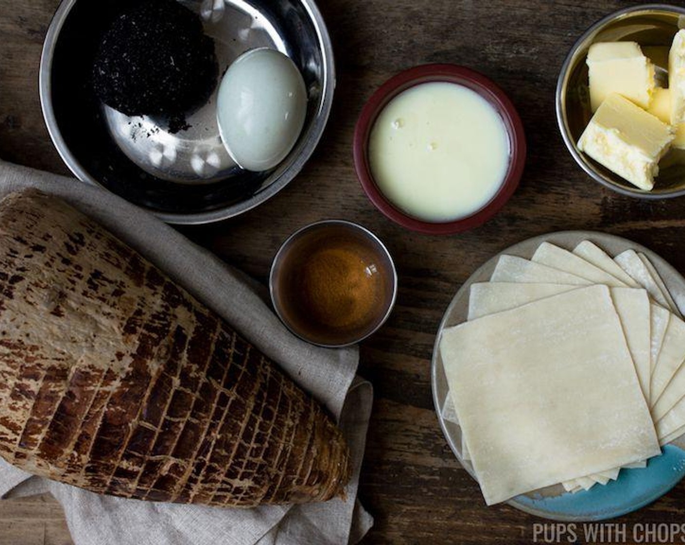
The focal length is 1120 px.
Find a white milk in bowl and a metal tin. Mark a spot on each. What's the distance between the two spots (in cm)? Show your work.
White milk in bowl: at (438, 152), depth ≈ 57.7 cm
Metal tin: at (295, 261), depth ≈ 58.9 cm
Offset across the image ≈ 9.3 cm
Depth offset = 58.9 − 57.7 = 1.2 cm
Total distance = √(offset across the image² + depth offset²) = √(9.3² + 1.2²) = 9.4 cm
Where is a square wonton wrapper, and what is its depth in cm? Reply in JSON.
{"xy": [547, 392], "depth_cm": 57.4}
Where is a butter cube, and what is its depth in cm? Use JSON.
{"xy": [627, 140], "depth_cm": 54.8}
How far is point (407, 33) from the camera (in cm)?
60.1
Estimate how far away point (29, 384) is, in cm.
50.5
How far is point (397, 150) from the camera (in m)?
0.580
